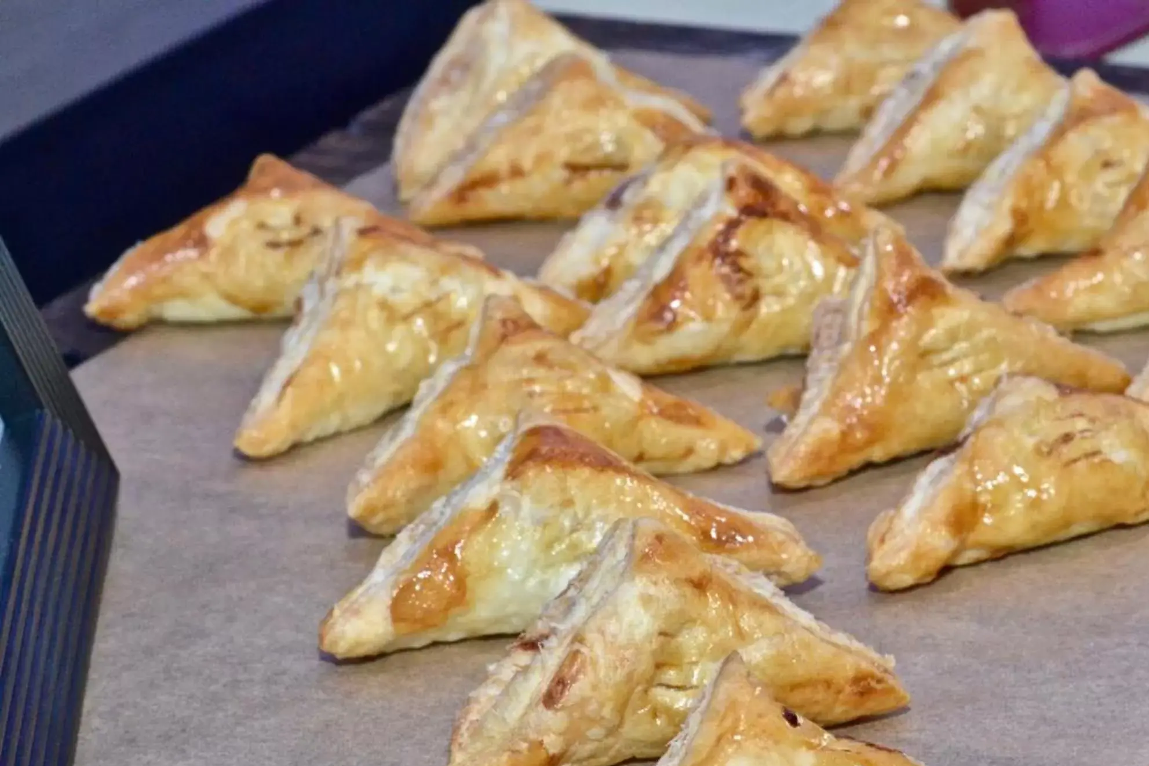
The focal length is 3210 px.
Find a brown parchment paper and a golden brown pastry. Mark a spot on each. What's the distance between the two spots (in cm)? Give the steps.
Brown parchment paper: at (989, 659), depth ≈ 77.8 cm
Golden brown pastry: at (532, 543), depth ≈ 80.7 cm
Difference across the image ≈ 11.7 cm
Depth difference = 80.7 − 77.8 = 2.9 cm
Total distance = √(difference across the image² + depth difference²) = √(11.7² + 2.9²) = 12.1 cm
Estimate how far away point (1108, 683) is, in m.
0.761
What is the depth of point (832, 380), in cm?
87.0
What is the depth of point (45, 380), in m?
0.858
